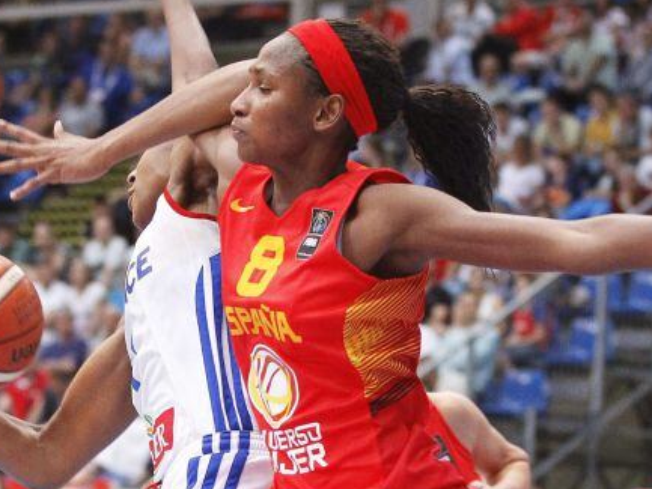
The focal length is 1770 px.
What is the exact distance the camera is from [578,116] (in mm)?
15254

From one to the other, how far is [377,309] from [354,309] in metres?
0.05

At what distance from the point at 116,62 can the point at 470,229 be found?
16.1m

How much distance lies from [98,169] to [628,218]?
4.20ft

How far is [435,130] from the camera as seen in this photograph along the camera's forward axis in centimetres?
399

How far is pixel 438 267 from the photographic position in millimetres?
14068

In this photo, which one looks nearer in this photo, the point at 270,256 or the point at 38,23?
the point at 270,256

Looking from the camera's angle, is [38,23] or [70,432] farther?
[38,23]

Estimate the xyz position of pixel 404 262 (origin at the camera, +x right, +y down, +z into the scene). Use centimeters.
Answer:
(16, 4, 369)

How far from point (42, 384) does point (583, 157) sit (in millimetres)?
4773

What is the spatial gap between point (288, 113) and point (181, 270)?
28.7 inches

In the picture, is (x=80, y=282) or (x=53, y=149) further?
(x=80, y=282)

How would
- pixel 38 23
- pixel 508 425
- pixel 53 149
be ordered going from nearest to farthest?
pixel 53 149, pixel 508 425, pixel 38 23

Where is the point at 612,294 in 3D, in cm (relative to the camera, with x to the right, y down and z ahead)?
(215, 37, 1324)

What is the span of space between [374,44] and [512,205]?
1022 cm

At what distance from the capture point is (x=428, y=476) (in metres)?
3.75

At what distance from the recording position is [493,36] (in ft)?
53.3

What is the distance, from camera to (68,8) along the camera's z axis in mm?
20242

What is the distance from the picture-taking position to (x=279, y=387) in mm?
3766

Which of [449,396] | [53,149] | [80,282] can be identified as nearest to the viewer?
[53,149]

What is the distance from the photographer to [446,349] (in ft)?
41.5

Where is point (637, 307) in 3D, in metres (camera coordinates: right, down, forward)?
(2.37, 0.48, 13.40)

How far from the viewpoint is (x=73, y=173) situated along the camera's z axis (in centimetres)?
406
